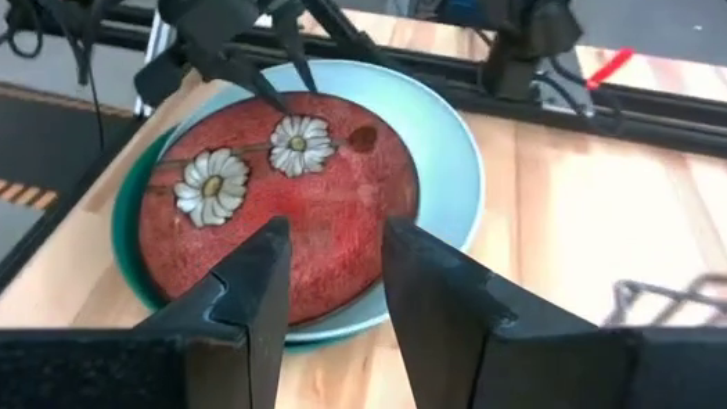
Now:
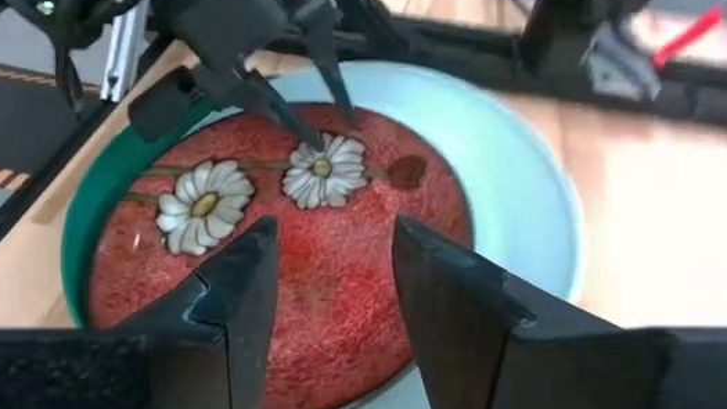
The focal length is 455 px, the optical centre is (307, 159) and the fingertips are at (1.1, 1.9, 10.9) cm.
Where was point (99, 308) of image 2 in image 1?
[154, 277]
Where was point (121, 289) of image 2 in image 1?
[168, 259]
